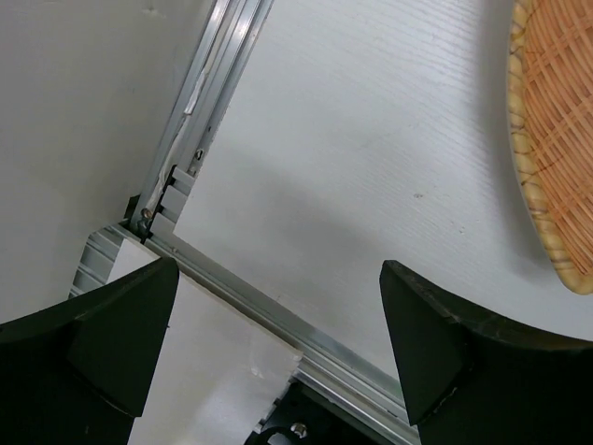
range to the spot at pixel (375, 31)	24 cm.
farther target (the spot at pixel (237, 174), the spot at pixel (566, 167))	The spot at pixel (237, 174).
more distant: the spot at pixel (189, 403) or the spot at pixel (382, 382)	The spot at pixel (189, 403).
